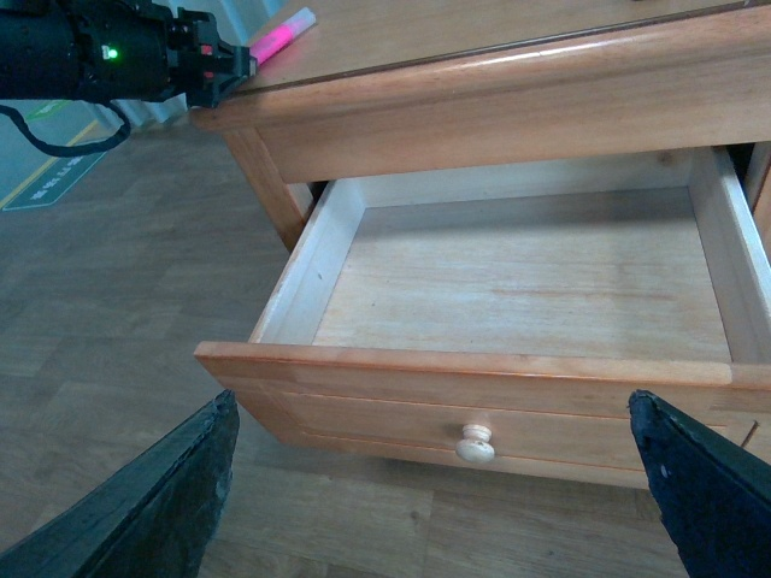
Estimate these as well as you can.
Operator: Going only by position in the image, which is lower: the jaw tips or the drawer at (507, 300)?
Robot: the jaw tips
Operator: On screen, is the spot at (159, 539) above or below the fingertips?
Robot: below
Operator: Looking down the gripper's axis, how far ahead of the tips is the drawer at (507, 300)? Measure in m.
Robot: 0.285
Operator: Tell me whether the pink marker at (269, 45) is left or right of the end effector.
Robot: left
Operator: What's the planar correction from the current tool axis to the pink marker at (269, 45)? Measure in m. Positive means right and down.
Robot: -0.108, -0.051
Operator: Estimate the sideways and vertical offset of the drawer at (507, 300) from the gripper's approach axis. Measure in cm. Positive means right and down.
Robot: +9.7, +14.4
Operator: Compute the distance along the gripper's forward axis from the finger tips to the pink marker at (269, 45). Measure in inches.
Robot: 14.8
